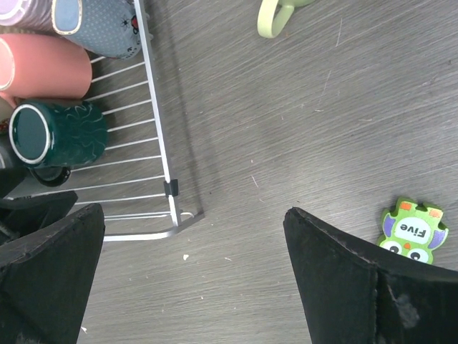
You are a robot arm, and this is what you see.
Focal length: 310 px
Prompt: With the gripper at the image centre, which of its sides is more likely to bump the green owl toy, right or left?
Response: right

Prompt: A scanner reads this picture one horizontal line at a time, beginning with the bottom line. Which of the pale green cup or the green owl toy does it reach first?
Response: the green owl toy

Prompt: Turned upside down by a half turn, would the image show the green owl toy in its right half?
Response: no

